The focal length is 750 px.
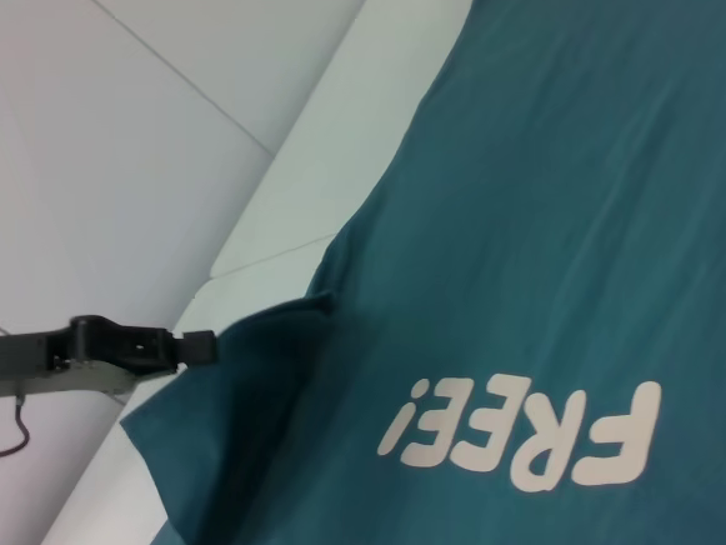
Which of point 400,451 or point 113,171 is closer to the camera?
point 400,451

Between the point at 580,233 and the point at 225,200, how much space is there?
676 millimetres

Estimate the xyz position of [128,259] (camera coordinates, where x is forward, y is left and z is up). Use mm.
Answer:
(930, 287, 16)

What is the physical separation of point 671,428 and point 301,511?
0.235m

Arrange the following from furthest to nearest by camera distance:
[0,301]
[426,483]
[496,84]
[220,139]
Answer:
[220,139], [0,301], [496,84], [426,483]

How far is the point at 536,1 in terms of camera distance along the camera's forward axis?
66.5 cm

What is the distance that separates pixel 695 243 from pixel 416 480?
181mm

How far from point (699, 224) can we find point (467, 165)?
23.8 centimetres

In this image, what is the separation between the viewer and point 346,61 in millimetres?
1048

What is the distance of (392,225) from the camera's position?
608 mm

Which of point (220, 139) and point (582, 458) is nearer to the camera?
point (582, 458)

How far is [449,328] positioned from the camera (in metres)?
0.460

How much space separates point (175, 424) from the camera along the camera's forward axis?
0.500 meters

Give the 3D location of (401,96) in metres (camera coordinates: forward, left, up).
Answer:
(0.788, -0.040, 0.182)

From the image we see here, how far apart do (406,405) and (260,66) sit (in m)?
0.742

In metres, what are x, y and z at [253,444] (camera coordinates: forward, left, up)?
(0.523, 0.076, -0.119)

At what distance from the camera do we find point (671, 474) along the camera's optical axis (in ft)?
0.945

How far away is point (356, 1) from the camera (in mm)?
1161

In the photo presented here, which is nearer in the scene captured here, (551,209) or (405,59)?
(551,209)

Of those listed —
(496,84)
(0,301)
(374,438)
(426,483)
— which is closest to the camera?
(426,483)

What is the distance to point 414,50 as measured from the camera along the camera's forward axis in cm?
84.5

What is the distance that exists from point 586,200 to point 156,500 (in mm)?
437

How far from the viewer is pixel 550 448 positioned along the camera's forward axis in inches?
13.45
